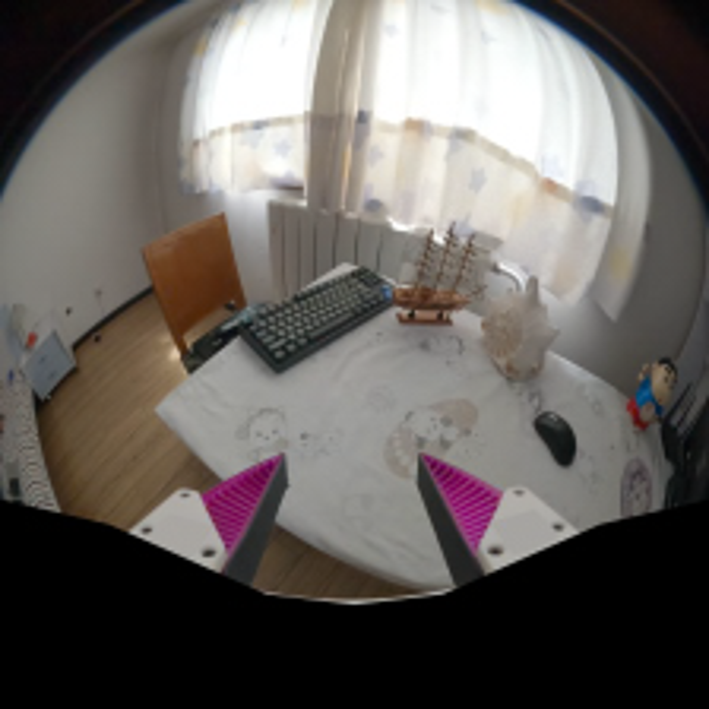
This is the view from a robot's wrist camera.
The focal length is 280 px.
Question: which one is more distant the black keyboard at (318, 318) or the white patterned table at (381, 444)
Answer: the black keyboard

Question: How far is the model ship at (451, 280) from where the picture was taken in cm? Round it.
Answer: approx. 55 centimetres

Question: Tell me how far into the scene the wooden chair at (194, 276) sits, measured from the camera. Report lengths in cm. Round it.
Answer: approx. 80 centimetres

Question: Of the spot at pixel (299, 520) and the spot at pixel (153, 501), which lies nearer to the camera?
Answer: the spot at pixel (299, 520)

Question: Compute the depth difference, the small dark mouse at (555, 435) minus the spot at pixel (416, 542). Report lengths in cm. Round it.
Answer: approx. 10 centimetres

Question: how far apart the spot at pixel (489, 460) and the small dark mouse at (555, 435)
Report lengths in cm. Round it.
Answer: approx. 16 centimetres

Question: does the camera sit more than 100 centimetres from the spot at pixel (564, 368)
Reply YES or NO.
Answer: NO

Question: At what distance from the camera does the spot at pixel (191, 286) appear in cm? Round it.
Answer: approx. 81 centimetres

